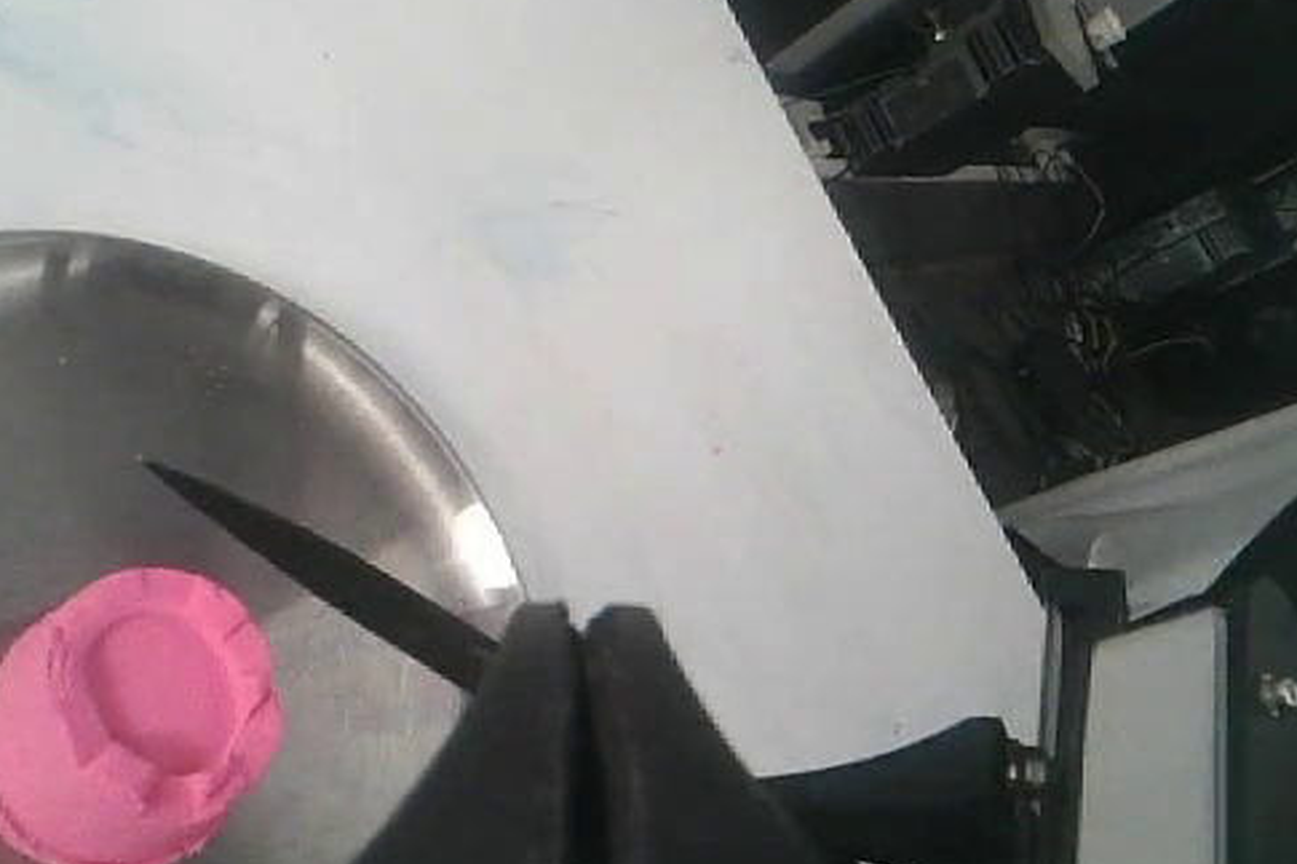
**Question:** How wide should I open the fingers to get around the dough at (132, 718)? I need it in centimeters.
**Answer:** roughly 6.6cm

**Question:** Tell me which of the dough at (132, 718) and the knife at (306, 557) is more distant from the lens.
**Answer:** the knife

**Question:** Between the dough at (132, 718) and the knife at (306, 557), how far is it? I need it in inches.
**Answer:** roughly 3.6in

